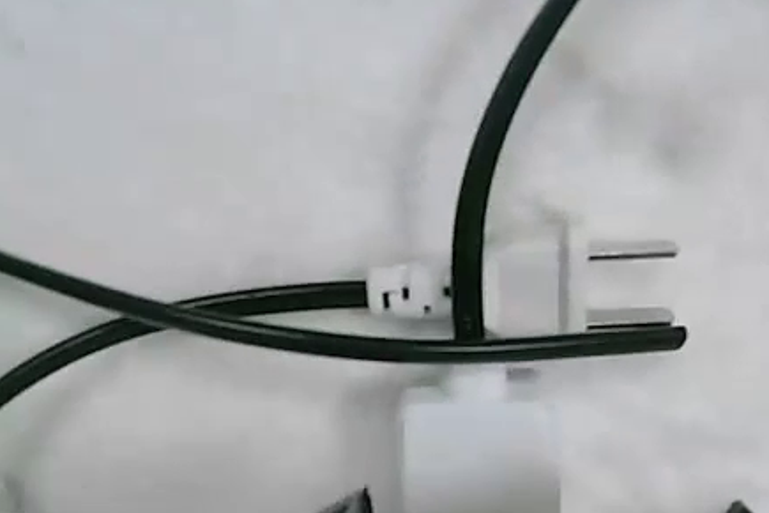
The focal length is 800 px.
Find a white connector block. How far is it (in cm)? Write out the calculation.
Position in the image: (481, 485)
Edges: (401, 485), (558, 482)
Size in the image = √((558 − 401)² + (485 − 482)²) = 157 px
Real size ≈ 2.9 cm
Distance from the camera = focal length × real size / size in the image = 800 × 2.9 / 157 = 14.8 cm
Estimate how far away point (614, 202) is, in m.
0.141
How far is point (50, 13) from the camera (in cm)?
12.5
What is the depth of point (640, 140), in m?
0.137
